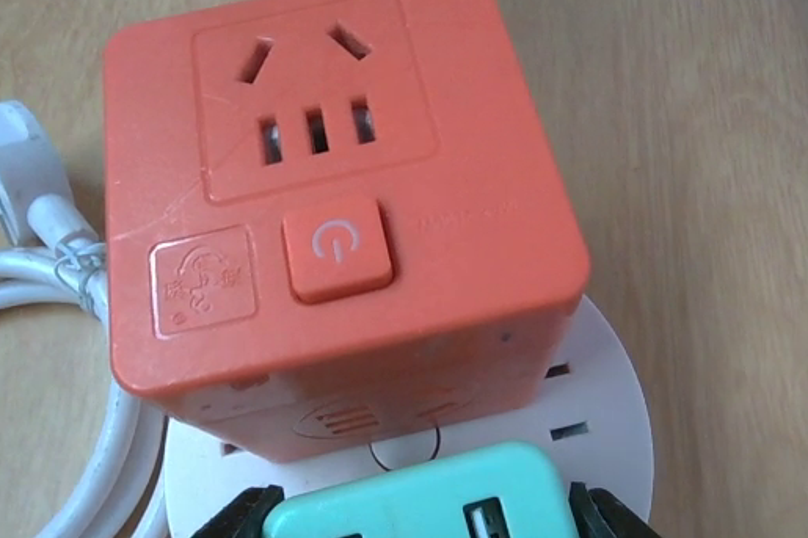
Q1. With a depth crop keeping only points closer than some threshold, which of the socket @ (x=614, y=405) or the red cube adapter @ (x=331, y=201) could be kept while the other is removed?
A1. the red cube adapter

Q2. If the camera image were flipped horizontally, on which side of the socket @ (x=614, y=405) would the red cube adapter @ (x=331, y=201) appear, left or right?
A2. right

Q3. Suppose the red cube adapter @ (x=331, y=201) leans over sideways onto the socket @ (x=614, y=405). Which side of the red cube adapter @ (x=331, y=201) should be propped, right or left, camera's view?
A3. right

